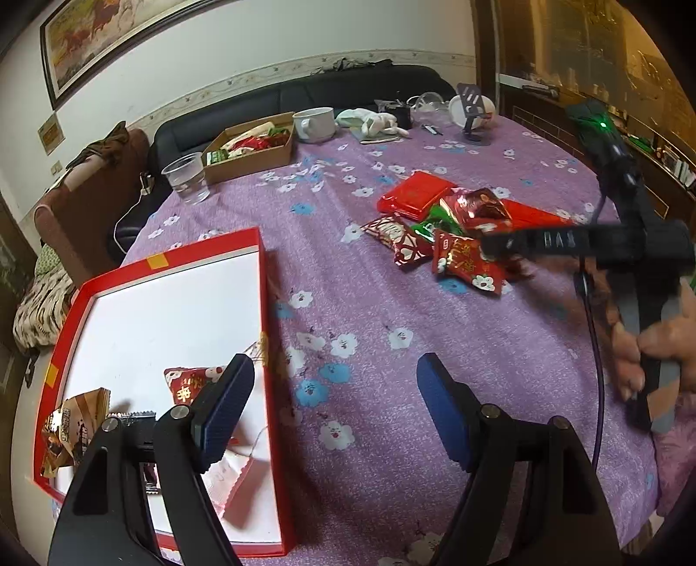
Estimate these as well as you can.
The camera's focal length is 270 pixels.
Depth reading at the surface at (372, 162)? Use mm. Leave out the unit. 374
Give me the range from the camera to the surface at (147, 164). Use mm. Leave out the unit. 1228
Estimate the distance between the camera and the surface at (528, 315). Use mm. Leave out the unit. 173
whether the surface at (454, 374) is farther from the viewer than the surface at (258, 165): No.
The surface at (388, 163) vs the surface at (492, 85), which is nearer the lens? surface at (388, 163)
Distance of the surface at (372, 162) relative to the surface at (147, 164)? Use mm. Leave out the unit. 1582
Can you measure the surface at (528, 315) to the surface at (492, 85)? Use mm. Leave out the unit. 1731
